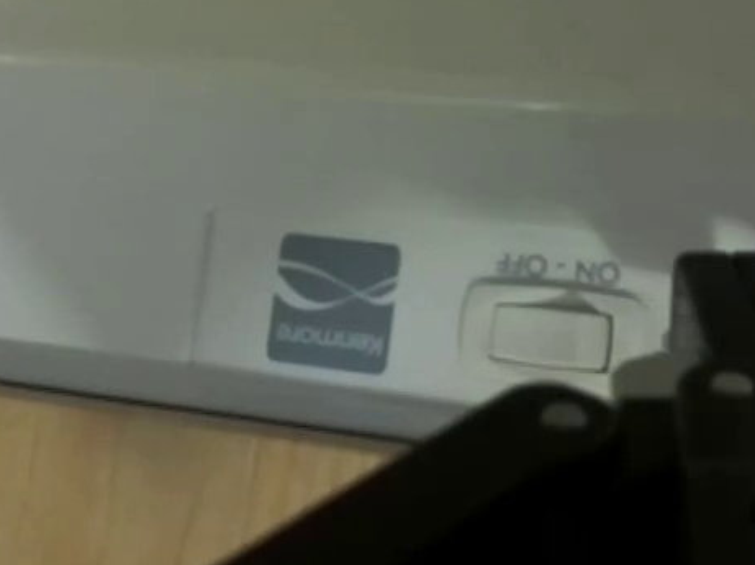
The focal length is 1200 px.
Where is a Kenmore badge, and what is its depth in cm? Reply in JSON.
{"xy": [331, 300], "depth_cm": 21.1}
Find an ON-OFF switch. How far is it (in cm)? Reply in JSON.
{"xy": [551, 333], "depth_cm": 20.0}
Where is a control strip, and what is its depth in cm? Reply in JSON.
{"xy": [434, 323], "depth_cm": 20.6}
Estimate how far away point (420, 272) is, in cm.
20.8
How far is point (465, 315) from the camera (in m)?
0.204
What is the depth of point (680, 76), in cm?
19.2
